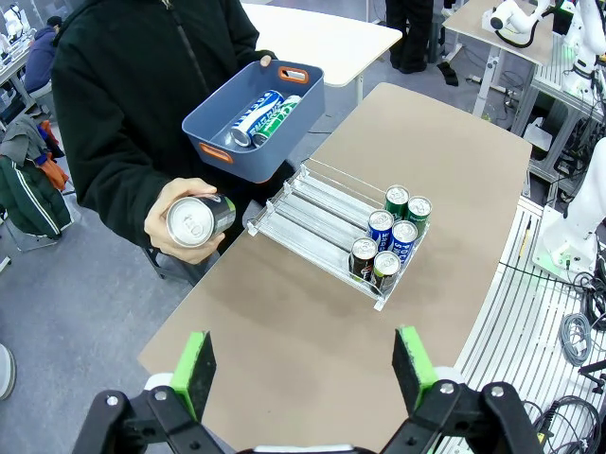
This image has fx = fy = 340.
The spot at pixel (419, 307) is at a depth of 714 mm.
In camera coordinates, the bench near (285, 326) has a depth of 720 mm.
Measured in 3D, the distance from the spot at pixel (419, 307) to the dispenser near (308, 220) is 346 mm.
Of the spot at pixel (19, 175) and the spot at pixel (126, 437), the shallower in depth is the spot at pixel (126, 437).
Comparing how far the dispenser near (308, 220) and the spot at pixel (399, 319) are from the camera, the farther is the dispenser near (308, 220).
The spot at pixel (306, 83) lies at roughly 712 mm from the camera.
From the viewpoint of this photo, the spot at pixel (348, 380) is 645 mm away.
